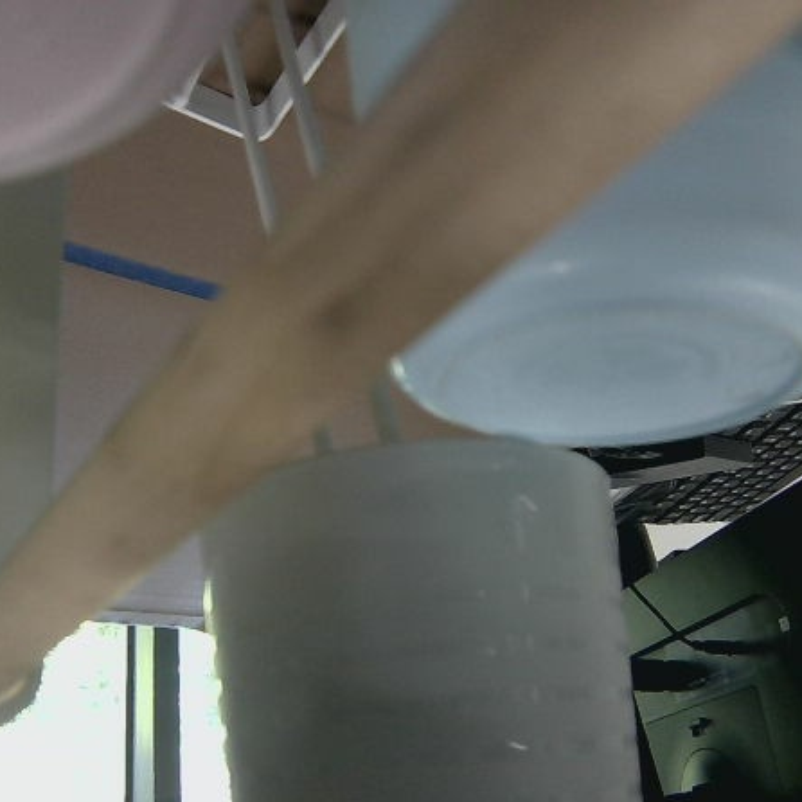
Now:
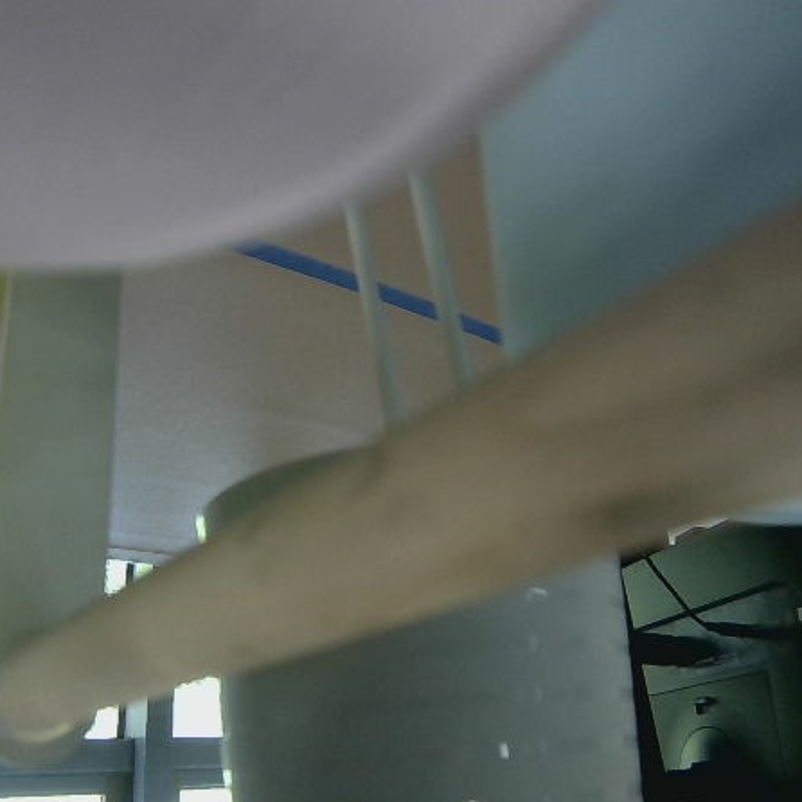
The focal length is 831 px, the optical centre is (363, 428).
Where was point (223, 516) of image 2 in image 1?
hidden
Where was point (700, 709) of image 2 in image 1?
[695, 731]
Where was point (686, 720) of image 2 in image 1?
[682, 743]
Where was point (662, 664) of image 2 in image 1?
[656, 690]
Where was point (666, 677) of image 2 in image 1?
[660, 702]
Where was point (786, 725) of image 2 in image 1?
[779, 738]
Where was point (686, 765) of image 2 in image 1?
[686, 788]
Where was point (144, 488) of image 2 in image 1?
hidden
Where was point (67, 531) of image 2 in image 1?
[9, 521]
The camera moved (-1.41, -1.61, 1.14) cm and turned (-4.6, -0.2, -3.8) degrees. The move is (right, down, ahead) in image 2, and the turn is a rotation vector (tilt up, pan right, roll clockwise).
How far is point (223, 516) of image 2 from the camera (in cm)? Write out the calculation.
In image 1: hidden, so can't triangulate
Estimated depth ≈ 11.8 cm
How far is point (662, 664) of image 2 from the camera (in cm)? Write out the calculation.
In image 1: (656, 690)
Lens distortion: small
With the camera's turn undone = (656, 690) rotated by (4.6, 0.2, 3.8) degrees = (637, 637)
Parallax in y = 637 - 664 = -27 px
Pixels from centre = 637 - 428 = 209 px
Depth = (focal length * move down - pixels from centre * move ahead) / parallax = (831 * (-1.61) - 209 * 1.14) / (-27) = (-1337.91 - 238.26) / (-27) = -1576.17 / (-27) = 58.4 cm
